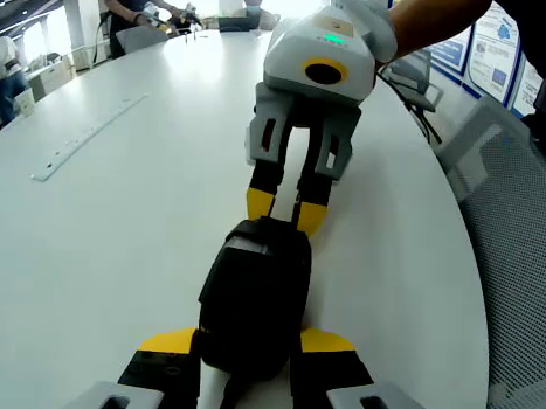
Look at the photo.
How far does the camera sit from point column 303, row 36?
11.9 centimetres, roughly.
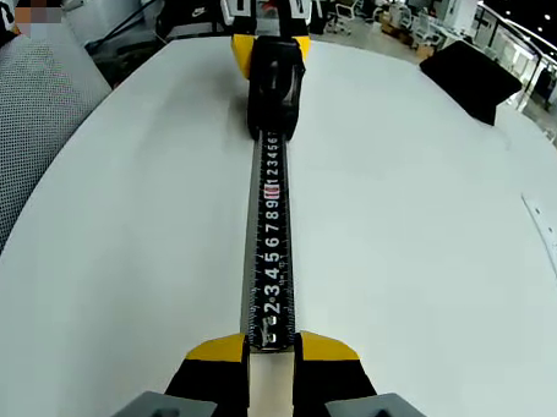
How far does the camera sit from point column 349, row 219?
18.3 centimetres, roughly.
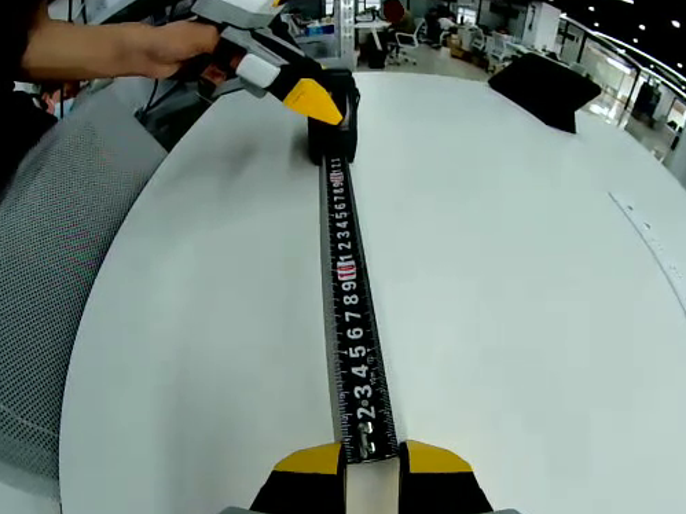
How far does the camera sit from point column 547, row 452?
9.3 centimetres, roughly.
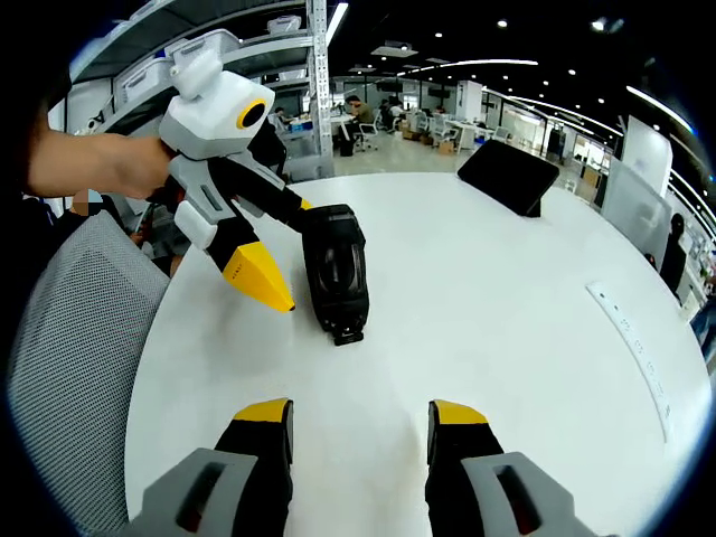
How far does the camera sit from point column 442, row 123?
349.3 centimetres, roughly.
